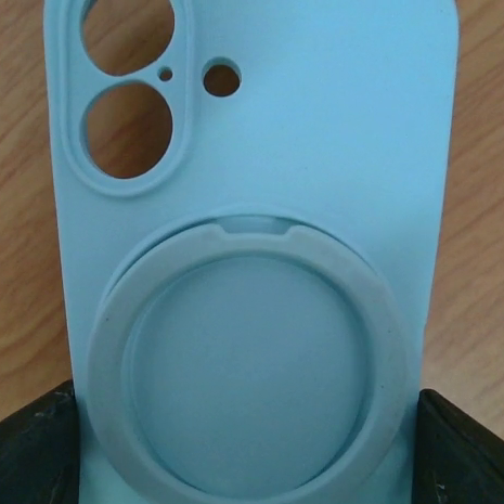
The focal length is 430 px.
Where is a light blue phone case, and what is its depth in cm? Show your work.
Location: (247, 281)
Opposite edges: (62, 260), (434, 260)
Size in the image = 434 − 62 = 372 px
Actual size ≈ 7.0 cm
Depth = focal length × actual size ÷ size in the image = 430 × 7.0 ÷ 372 = 8.1 cm
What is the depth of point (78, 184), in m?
0.08
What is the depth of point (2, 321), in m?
0.10
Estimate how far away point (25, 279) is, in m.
0.10
